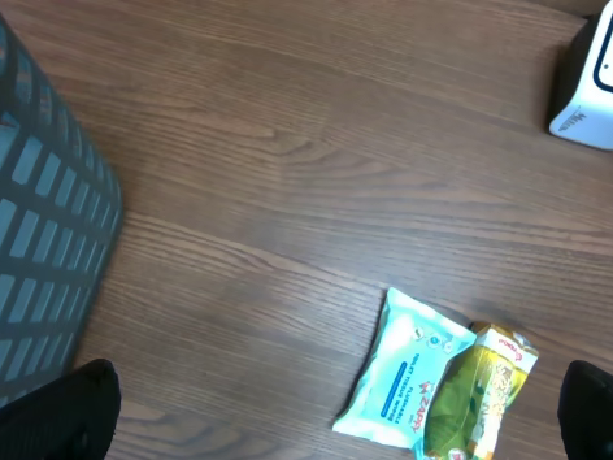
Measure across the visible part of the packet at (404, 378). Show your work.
Actual span ~ 12.3 cm
Edges: (379, 442), (433, 309)
Apparent span = sqrt((433 - 379)**2 + (442 - 309)**2) = 144 px
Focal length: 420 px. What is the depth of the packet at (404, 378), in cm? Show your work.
Depth = focal length * actual span / apparent span = 420 * 12.3 / 144 = 35.9 cm
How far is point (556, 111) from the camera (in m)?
0.444
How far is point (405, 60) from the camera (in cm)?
46.2
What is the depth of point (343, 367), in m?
0.388
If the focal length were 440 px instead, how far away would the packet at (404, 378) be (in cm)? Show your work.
Depth = focal length * actual span / apparent span = 440 * 12.3 / 144 = 37.6 cm
